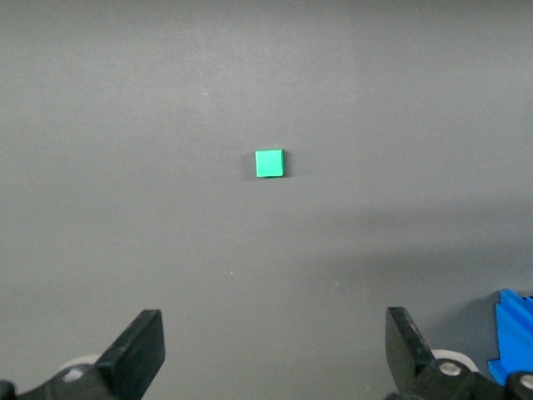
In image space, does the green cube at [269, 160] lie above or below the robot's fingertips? Above.
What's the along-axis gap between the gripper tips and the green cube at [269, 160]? 380mm.
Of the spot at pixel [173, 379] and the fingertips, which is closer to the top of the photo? The fingertips.
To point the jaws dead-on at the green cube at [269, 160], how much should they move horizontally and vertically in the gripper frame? 33mm to the left / 70mm up.
